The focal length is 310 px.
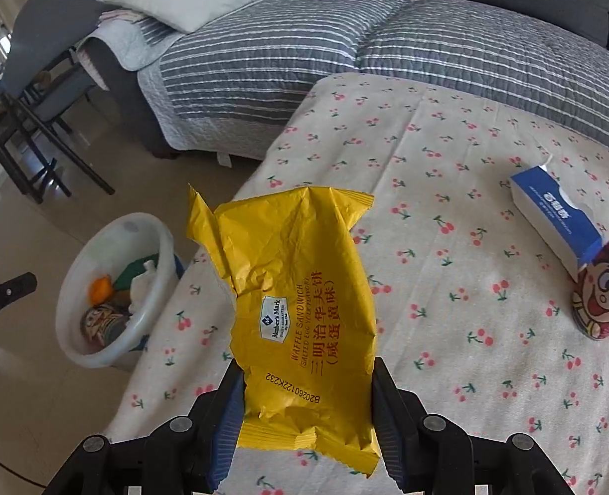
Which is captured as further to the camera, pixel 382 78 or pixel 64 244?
pixel 64 244

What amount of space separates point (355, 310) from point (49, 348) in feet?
3.16

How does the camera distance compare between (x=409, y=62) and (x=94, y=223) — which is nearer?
(x=409, y=62)

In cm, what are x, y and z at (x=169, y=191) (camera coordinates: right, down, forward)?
(-40.0, -17.7, 84.7)

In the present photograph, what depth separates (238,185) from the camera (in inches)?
30.97

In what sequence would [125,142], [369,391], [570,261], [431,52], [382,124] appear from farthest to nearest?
[125,142]
[431,52]
[382,124]
[570,261]
[369,391]

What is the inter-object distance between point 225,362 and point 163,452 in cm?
13.8

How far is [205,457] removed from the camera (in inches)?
2.42

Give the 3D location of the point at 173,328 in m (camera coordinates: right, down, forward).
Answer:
(-0.106, 0.063, 0.224)

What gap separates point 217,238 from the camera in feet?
0.43

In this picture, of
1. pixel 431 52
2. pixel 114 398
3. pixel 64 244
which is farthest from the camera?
pixel 64 244

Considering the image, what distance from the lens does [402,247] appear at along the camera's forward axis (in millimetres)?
218

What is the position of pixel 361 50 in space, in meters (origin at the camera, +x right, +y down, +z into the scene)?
(0.085, -0.310, 0.400)

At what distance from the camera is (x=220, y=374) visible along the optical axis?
18.7 centimetres

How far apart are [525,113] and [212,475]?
43.4 centimetres

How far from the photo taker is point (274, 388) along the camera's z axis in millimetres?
110

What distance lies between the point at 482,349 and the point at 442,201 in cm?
12.4

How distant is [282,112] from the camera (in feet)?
1.72

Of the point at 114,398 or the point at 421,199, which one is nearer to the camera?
the point at 421,199

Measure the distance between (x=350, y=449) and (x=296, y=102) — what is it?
0.51 metres

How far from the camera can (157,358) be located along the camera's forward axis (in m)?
0.21

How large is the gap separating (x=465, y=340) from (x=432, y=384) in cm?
3.7

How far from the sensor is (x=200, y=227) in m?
0.13
